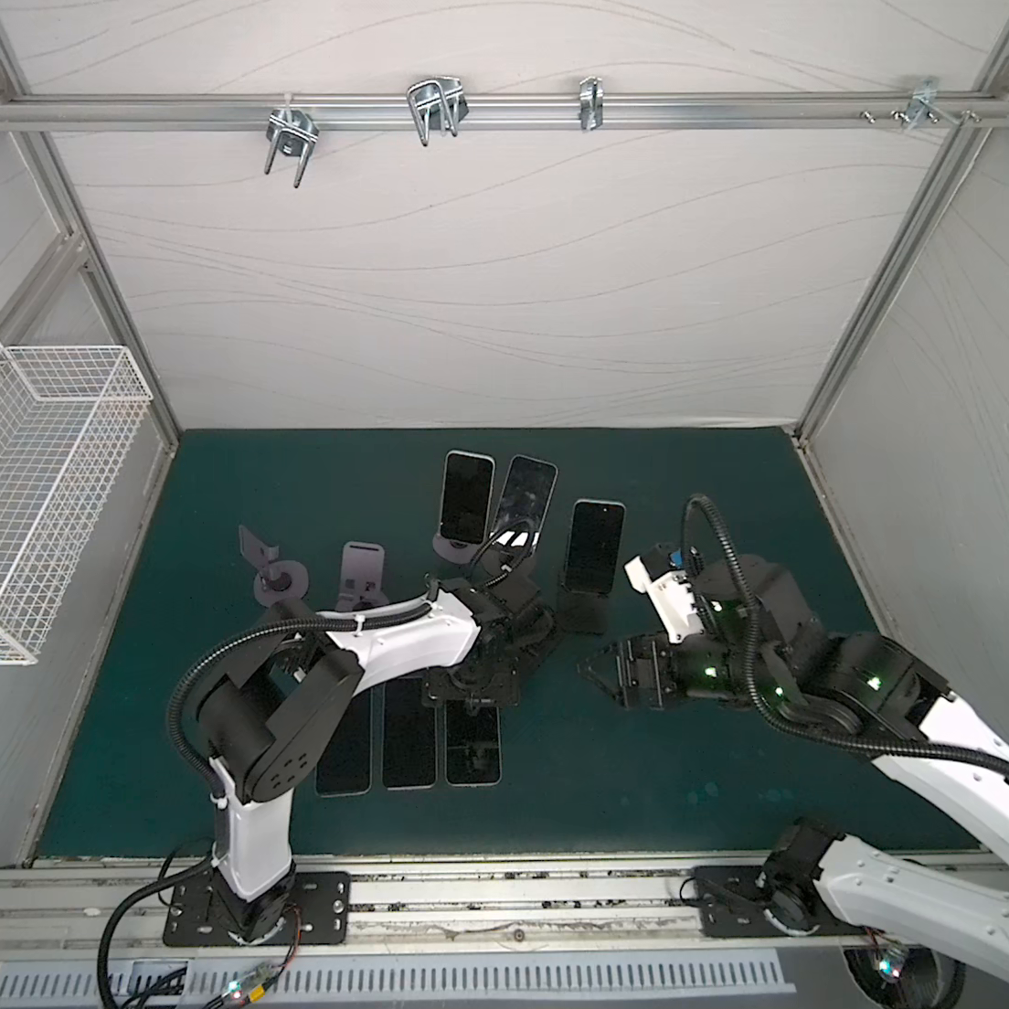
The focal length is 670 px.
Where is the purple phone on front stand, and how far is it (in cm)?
(408, 729), 87.0 cm
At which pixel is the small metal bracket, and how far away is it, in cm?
(591, 108), 80.3 cm
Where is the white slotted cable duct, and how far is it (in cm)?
(55, 988), 70.5 cm
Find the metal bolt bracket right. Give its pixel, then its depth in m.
(923, 101), 0.782 m
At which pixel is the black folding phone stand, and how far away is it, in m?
(521, 662), 0.919 m
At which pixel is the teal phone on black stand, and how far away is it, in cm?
(598, 531), 92.2 cm
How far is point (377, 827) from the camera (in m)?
0.832
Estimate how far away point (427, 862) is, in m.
0.798
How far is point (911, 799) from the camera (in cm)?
48.0
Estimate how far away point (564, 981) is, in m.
0.714
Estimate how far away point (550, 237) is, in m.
0.978
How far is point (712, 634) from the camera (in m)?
0.550
